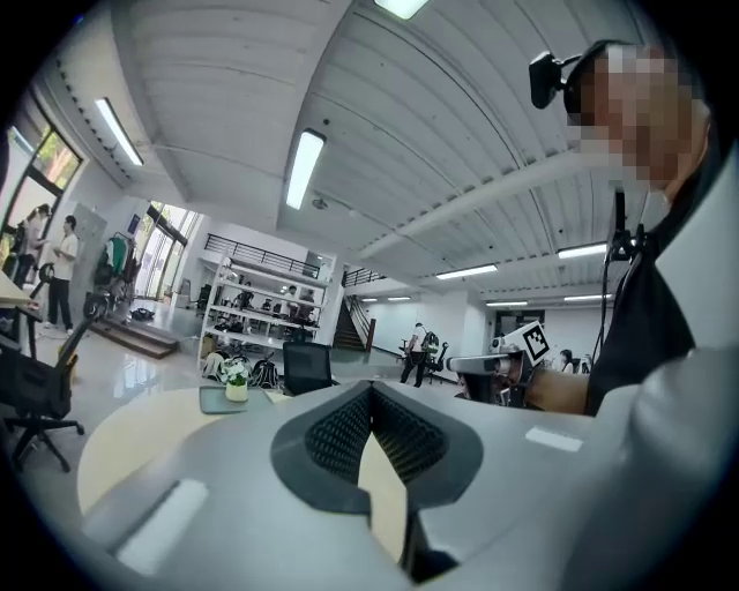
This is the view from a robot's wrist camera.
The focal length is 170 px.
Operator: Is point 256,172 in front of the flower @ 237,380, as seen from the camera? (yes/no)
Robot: No.
